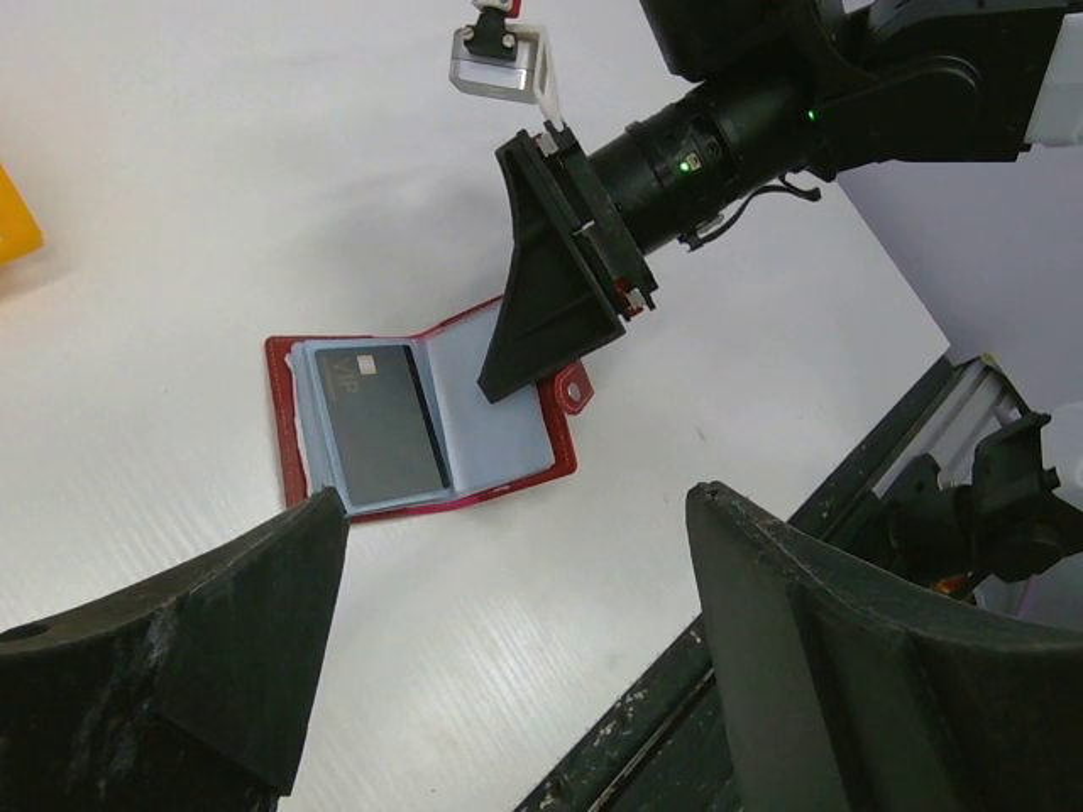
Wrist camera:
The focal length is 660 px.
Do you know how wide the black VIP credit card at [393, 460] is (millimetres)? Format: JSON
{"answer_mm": 53}
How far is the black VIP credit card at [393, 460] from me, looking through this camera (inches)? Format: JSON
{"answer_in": 13.3}
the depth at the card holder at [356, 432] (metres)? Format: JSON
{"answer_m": 0.334}
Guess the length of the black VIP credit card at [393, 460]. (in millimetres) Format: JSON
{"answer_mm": 84}
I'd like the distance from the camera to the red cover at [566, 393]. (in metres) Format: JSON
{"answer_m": 0.354}
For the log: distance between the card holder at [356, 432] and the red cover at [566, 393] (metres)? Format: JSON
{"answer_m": 0.110}
